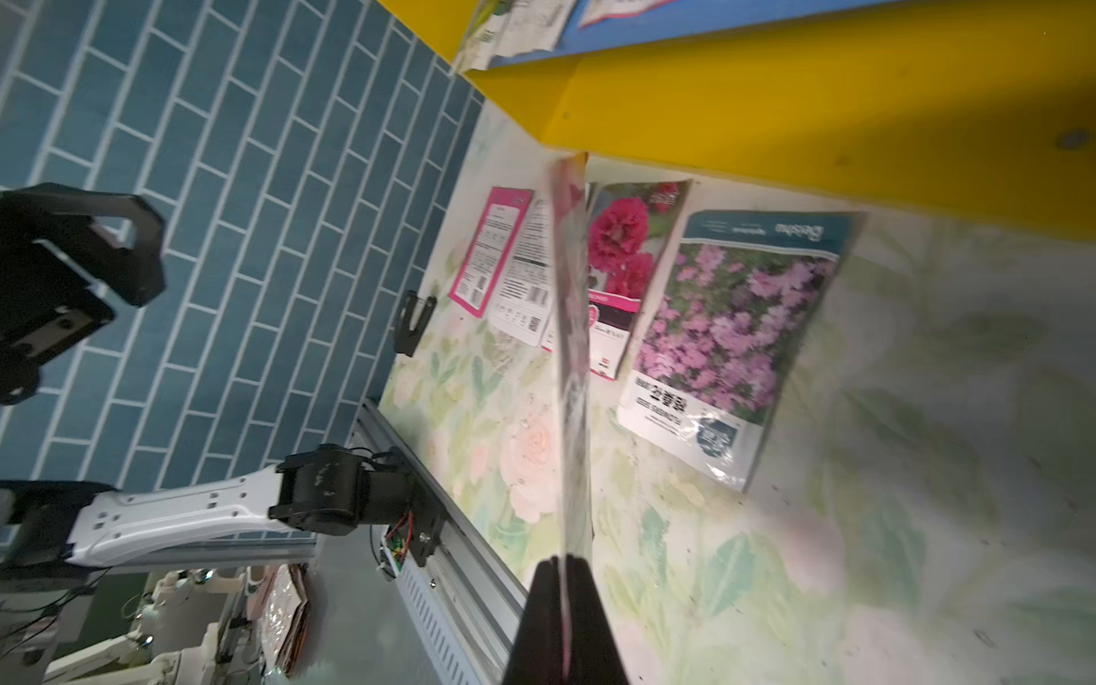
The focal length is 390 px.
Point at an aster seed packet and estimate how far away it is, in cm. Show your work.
Location: (755, 262)
Opposite edges: (664, 297), (794, 352)
Apparent size = √((794 − 664)² + (352 − 297)²) = 141 px
Actual size ≈ 10.4 cm
Distance = focal length × actual size ÷ apparent size = 390 × 10.4 ÷ 141 = 28.8 cm
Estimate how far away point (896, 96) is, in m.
0.233
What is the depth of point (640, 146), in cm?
38.2
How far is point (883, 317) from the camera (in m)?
0.214
